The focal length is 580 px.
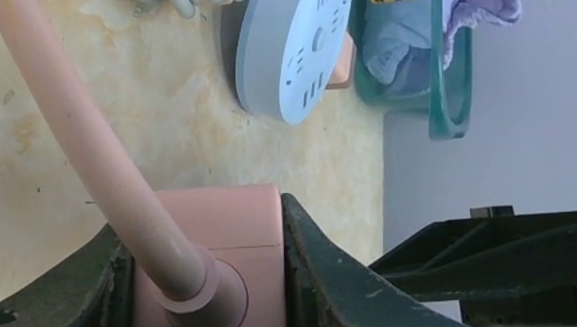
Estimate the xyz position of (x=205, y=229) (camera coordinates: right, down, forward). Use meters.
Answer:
(-0.016, 0.012, 0.109)

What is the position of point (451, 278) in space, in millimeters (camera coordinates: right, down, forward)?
(55, 39, 210)

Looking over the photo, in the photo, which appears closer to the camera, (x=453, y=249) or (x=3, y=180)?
(x=3, y=180)

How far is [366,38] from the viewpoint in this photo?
0.56m

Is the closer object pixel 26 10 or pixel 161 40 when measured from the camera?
pixel 26 10

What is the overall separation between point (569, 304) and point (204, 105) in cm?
19.0

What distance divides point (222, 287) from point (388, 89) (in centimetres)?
49.6

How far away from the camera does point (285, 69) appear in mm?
314

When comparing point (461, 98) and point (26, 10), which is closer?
point (26, 10)

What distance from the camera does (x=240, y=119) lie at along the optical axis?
35.2cm

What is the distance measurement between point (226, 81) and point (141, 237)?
0.852 ft

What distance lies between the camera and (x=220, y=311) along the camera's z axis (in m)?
0.10

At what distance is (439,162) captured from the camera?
751 mm

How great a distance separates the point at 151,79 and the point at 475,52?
551 mm

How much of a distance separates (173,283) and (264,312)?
0.02m

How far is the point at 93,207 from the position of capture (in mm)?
234

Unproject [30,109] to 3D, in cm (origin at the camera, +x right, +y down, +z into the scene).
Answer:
(-9.4, -2.0, 20.0)

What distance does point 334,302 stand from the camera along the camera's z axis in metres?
0.08

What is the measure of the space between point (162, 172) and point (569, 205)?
56.7 cm

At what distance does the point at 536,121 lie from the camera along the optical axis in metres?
0.71

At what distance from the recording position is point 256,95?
0.33m

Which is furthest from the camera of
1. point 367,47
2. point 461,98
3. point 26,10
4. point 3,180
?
point 461,98

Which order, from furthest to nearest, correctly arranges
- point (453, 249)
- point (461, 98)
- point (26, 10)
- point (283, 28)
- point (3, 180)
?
point (461, 98) → point (283, 28) → point (453, 249) → point (3, 180) → point (26, 10)
